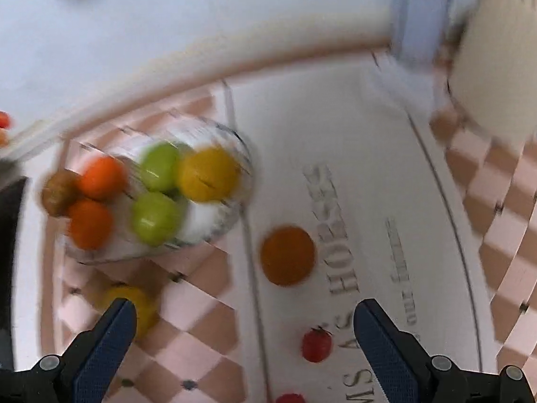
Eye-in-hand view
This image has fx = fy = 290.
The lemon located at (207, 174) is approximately 6.3 cm in width.
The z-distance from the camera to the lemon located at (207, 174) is 27.4 cm.
